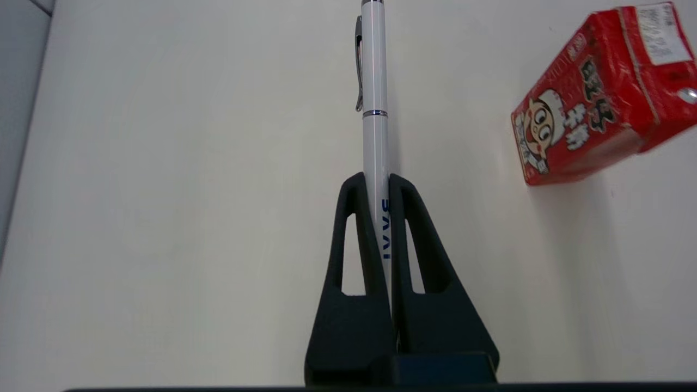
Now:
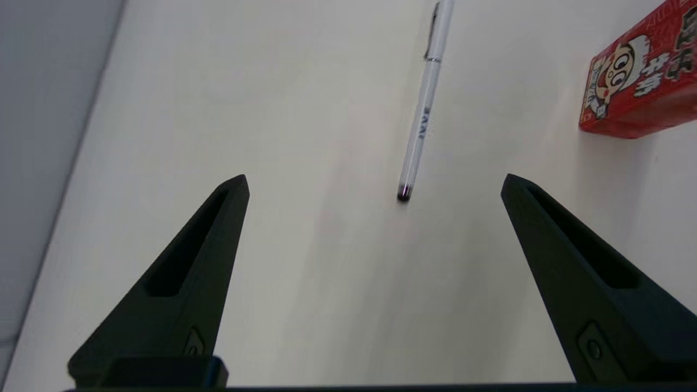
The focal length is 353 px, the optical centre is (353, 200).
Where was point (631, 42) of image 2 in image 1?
[542, 97]
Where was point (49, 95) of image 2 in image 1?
out of view
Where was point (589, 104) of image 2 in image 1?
[527, 160]
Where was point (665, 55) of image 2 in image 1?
[580, 107]
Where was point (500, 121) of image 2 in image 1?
[446, 200]
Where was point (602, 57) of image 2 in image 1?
[520, 113]
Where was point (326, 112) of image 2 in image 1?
[263, 243]
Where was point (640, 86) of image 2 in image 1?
[570, 139]
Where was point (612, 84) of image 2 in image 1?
[541, 138]
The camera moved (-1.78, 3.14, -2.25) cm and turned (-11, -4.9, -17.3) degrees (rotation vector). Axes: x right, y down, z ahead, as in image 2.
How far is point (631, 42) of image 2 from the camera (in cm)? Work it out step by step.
Same point in image 1: (542, 97)
Lens distortion: small
Corrected for the turn = (542, 97) rotated by (11, 4.9, 17.3) degrees = (633, 87)
Shift in y = 87 - 42 = 45 px
Pixels from centre = 87 - 200 = -113 px
Depth = (focal length × move down - pixels from centre × move ahead) / shift = (353 × 3.14 - (-113) × (-2.25)) / 45 = (1108.42 - 254.25) / 45 = 854.17 / 45 = 19.0 cm
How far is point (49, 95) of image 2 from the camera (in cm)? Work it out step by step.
Same point in image 1: out of view, so can't triangulate
Depth by eye ≈ 23.6 cm
